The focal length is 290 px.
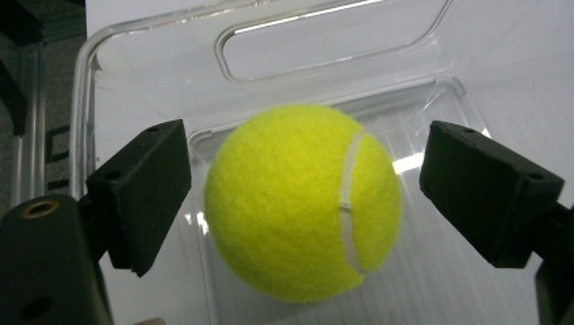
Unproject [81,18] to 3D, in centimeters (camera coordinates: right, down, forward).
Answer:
(-69.9, -49.3, 99.6)

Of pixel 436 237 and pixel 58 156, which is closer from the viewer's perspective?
pixel 436 237

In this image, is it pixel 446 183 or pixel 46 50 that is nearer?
pixel 446 183

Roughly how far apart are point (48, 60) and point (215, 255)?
116.8cm

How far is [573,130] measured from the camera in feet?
0.464

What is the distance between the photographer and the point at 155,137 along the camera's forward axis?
3.28 inches

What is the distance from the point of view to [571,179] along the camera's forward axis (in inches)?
5.27

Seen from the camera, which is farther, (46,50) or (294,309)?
(46,50)

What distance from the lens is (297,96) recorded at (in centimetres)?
15.6

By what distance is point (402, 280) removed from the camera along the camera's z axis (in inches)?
4.74

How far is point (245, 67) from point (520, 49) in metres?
0.150

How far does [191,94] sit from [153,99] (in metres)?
0.021

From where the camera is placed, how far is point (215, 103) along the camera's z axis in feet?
0.520

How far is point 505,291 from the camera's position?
119 millimetres

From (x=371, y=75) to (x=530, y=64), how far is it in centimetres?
8.4

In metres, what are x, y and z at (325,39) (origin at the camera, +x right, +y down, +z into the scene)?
(0.023, -0.070, 0.167)

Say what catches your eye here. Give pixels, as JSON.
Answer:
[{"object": "yellow tennis ball", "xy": [302, 202]}, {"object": "clear plastic tray", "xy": [339, 52]}]

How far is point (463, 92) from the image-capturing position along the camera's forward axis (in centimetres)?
15.1
